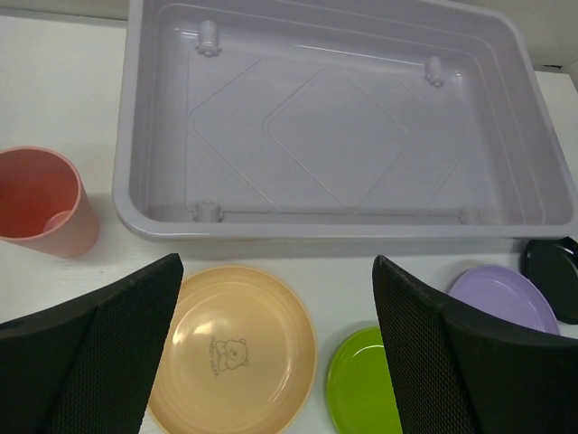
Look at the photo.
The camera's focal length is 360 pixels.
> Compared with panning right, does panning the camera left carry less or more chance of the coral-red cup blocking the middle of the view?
More
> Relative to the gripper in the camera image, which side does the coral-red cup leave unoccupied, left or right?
Right
